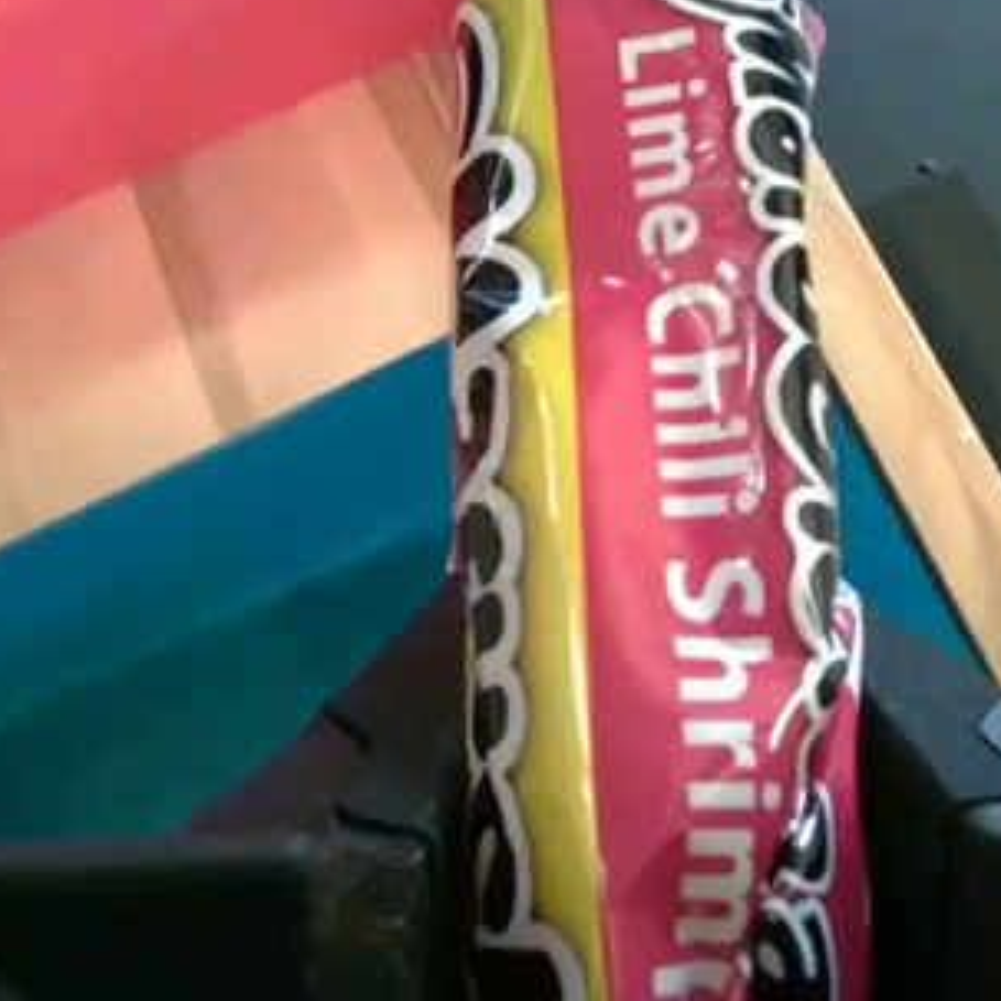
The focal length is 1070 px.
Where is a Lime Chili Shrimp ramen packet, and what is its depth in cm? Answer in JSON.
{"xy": [659, 602], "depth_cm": 6.4}
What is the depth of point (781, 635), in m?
0.064
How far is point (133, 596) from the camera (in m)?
0.202
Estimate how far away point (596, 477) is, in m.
0.067
